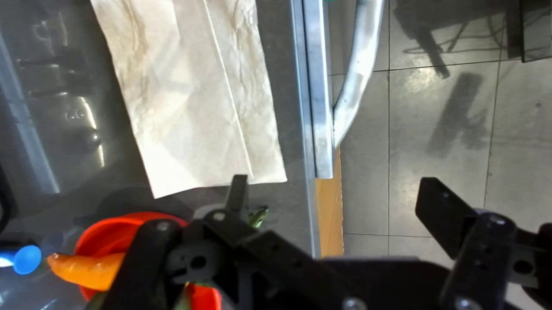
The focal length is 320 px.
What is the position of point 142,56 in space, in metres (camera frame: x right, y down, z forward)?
(-0.104, -0.077, 0.247)

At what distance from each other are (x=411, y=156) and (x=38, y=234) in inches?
41.18

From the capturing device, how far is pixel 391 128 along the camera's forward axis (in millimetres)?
1077

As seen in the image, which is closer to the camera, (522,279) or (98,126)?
(522,279)

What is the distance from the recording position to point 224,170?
260 millimetres

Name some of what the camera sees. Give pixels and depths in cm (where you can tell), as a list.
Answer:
- dishwasher handle [358, 64]: 28.7 cm
- red bowl [104, 234]: 28.3 cm
- orange pepper [88, 269]
- creased beige paper sheet [194, 94]: 24.7 cm

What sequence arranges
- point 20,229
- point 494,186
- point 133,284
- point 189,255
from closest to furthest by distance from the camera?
point 133,284 → point 189,255 → point 20,229 → point 494,186

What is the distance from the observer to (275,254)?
0.088 m

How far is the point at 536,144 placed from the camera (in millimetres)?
993

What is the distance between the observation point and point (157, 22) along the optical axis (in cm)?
23.4

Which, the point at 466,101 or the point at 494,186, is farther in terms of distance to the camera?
the point at 494,186

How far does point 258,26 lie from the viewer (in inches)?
8.59

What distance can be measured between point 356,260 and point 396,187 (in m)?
1.127

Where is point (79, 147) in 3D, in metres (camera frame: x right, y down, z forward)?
(-0.184, -0.007, 0.295)

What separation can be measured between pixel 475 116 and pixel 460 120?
0.042 meters

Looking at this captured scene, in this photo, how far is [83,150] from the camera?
296 millimetres

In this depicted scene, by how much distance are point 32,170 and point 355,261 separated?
354 mm

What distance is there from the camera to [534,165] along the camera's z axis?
1015 mm
